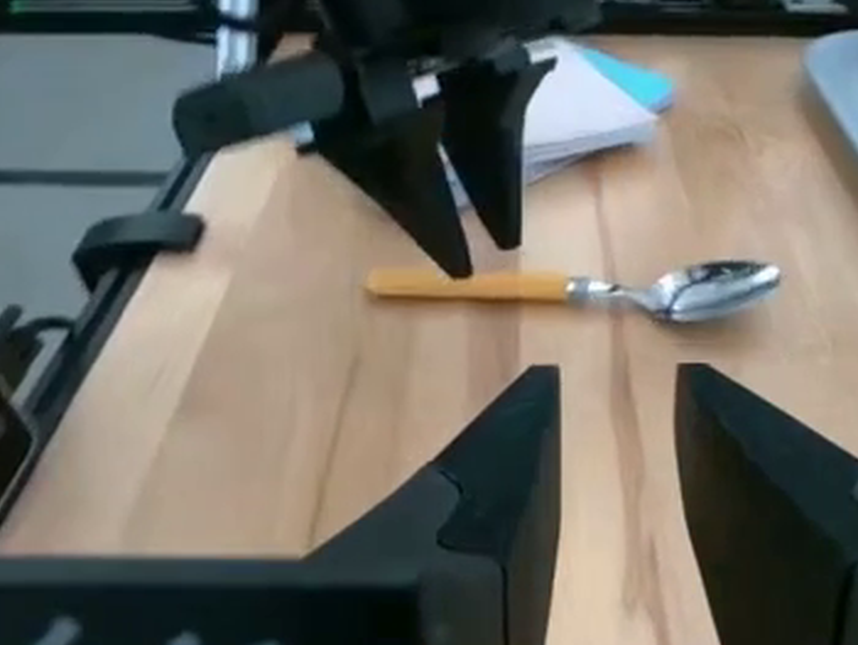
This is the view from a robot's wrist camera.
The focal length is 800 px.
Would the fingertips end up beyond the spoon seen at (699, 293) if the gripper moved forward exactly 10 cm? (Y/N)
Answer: N
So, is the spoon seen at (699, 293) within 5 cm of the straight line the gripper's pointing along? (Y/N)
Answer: N
